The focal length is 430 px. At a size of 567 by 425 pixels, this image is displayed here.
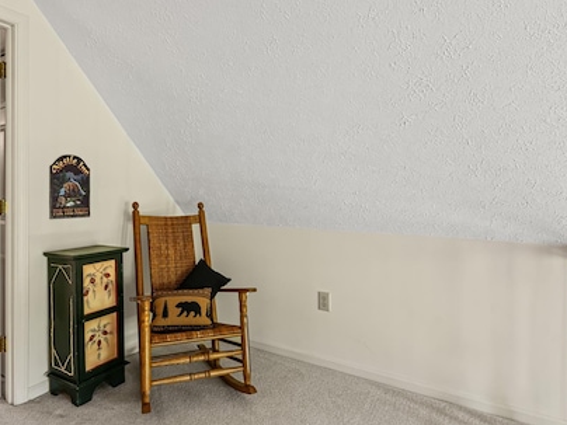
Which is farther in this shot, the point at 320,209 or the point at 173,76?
the point at 320,209

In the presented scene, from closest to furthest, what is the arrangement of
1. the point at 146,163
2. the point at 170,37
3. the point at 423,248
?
the point at 170,37 → the point at 423,248 → the point at 146,163

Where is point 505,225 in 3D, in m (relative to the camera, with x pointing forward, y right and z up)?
(2.23, 1.07, -0.06)

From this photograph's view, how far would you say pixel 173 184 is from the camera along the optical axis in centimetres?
311

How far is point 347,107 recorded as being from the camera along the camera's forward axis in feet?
6.51

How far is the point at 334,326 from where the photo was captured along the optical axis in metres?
2.81

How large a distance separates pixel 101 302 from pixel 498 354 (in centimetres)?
214

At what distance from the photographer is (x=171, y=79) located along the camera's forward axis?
2274mm

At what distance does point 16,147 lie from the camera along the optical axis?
2.16 m

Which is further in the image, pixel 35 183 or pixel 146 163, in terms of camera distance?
pixel 146 163

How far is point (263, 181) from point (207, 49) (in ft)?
2.92

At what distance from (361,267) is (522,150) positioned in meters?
1.14

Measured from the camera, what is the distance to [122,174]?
9.30 feet

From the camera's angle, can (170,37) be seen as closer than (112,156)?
Yes

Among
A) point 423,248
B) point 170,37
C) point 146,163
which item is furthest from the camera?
point 146,163

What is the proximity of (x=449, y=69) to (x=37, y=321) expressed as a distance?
93.6 inches

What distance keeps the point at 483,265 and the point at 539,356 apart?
0.49 metres

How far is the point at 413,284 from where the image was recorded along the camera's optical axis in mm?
2550

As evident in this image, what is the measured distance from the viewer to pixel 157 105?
250cm

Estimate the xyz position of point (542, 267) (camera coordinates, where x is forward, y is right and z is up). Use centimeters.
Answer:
(224, 125, -26)

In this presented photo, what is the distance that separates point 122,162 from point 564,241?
2.53 meters

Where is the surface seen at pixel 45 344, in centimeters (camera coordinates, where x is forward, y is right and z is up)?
(235, -135, -75)

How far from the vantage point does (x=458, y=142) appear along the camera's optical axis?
6.32ft
